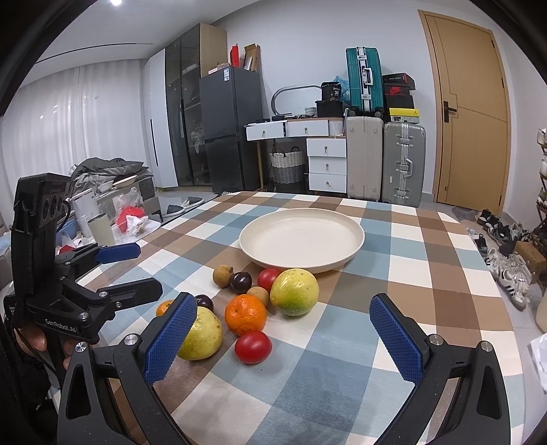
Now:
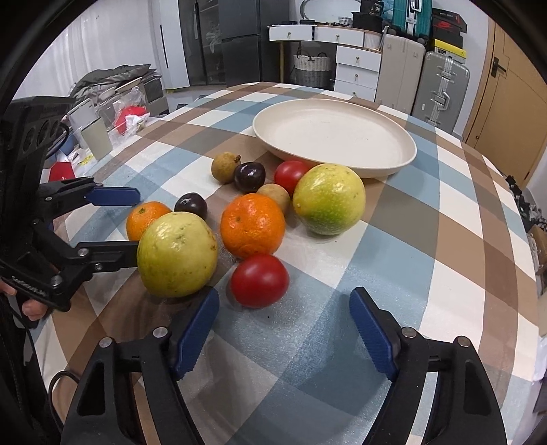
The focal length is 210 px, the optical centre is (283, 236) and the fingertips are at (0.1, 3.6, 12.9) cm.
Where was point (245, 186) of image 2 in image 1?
[238, 289]
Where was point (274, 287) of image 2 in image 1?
[263, 350]
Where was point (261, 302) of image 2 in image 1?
[255, 360]
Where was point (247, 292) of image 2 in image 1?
[245, 354]
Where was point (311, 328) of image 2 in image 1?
[290, 373]
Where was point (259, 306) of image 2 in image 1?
[254, 362]
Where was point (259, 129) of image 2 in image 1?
[244, 244]
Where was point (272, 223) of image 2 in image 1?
[258, 312]
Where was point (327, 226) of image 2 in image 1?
[293, 309]
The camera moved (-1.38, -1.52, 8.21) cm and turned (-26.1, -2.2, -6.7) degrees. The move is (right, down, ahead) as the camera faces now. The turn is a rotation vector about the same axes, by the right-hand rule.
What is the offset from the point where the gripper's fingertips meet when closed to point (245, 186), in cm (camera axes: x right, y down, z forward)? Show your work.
Match in image 1: (238, 289)
Lens distortion: small
Corrected for the turn = (238, 289) rotated by (26.1, 2.2, 6.7) degrees = (246, 187)
Parallax in x = 246 - 245 = 1 px, too small to triangulate
Depth by eye ~ 18.4 cm
Right of the camera ~ -3.5 cm
Down from the camera ~ -4.5 cm
Offset = (right, down, depth) - fingertips = (-3.5, -4.5, 18.4) - (0.1, 3.6, 12.9) = (-3.6, -8.1, 5.5) cm
If I closed now, would that point be between the fingertips? no
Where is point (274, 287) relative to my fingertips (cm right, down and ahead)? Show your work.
Match in image 1: (263, 350)
Lens distortion: too large to triangulate
Depth by eye ~ 11.7 cm
Right of the camera = (x - centre x) * depth / focal length = (274 - 283) * 11.7 / 210 = -0.5 cm
Down from the camera = (y - centre y) * depth / focal length = (287 - 236) * 11.7 / 210 = 2.8 cm
Offset = (right, down, depth) - fingertips = (-0.5, 2.8, 11.7) - (0.1, 3.6, 12.9) = (-0.6, -0.8, -1.2) cm
If I closed now, would that point be between the fingertips? maybe
